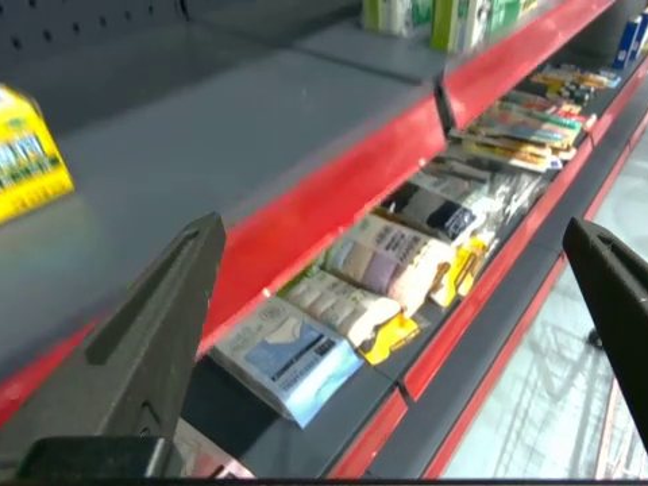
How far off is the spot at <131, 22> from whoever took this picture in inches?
Its depth is about 18.1 inches.

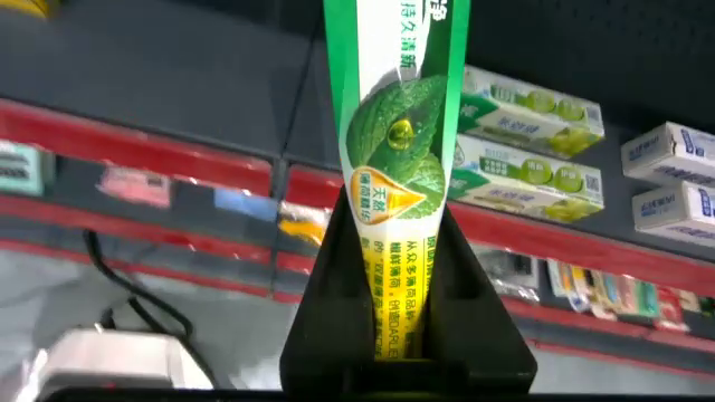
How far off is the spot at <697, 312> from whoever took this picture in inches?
Its depth is about 33.4 inches.

